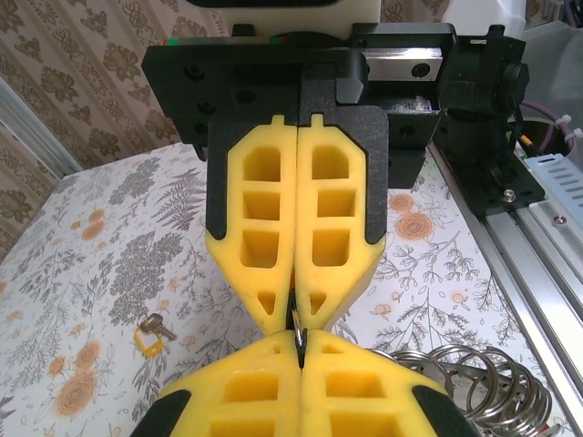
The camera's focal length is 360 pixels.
three-part gripper move to the yellow tag (inches; use signs: + is right and up and forward) = -6.1, -8.6, 8.1
the small key at 152,323 left-right relation to gripper = left
the small key at 152,323 along-axis offset from the jaw tips (inches) = 9.4
